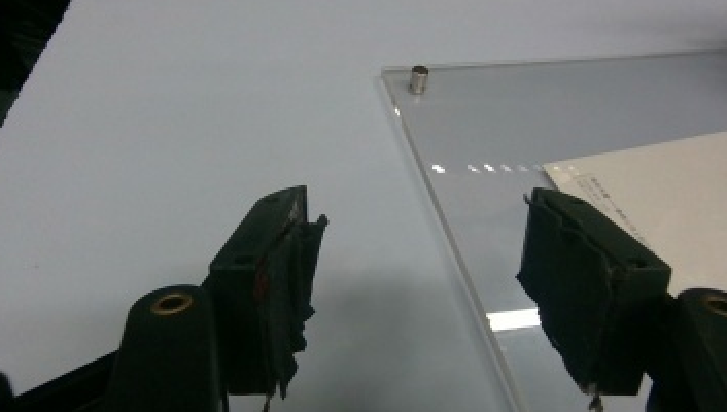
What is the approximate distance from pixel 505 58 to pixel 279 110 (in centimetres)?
13.1

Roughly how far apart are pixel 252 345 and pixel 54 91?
188 mm

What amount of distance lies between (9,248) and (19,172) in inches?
1.43

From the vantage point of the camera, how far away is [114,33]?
23.3 centimetres

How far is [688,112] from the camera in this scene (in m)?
0.226

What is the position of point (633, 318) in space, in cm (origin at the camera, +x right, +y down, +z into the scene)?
(4.5, 1.9, 7.2)

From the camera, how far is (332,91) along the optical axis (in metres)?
0.215

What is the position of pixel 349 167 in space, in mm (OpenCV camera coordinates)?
(-6, -16, 182)

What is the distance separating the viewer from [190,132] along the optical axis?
0.621ft

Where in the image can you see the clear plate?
[600, 93]

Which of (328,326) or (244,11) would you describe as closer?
(328,326)

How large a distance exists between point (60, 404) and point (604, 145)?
0.710 ft

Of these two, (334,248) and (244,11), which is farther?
(244,11)

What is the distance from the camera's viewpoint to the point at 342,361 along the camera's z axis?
131 millimetres

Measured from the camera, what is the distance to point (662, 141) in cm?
20.9

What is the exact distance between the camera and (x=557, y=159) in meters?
0.195

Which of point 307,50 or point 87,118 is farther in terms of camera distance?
point 307,50

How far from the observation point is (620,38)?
10.73 inches
